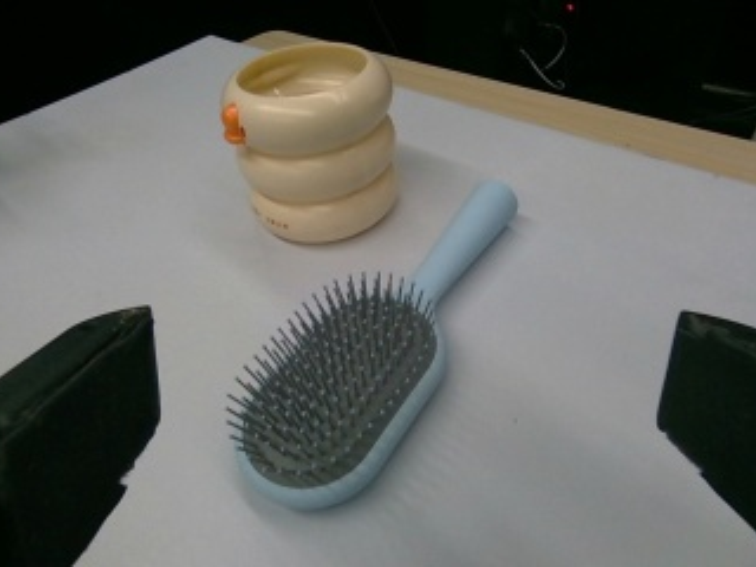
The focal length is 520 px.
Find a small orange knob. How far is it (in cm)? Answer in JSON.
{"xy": [230, 114], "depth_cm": 28.6}
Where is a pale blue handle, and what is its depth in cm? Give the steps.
Location: (487, 211)
Opposite edges: (447, 226), (481, 254)
Apparent size = sqrt((481 - 447)^2 + (254 - 226)^2) = 44 px
Real size ≈ 2.6 cm
Distance = focal length * real size / apparent size = 520 * 2.6 / 44 = 30.7 cm
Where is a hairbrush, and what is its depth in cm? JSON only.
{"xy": [348, 369], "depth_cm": 23.6}
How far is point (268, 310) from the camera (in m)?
0.302
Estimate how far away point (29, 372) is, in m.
0.065
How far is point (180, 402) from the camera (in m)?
0.263
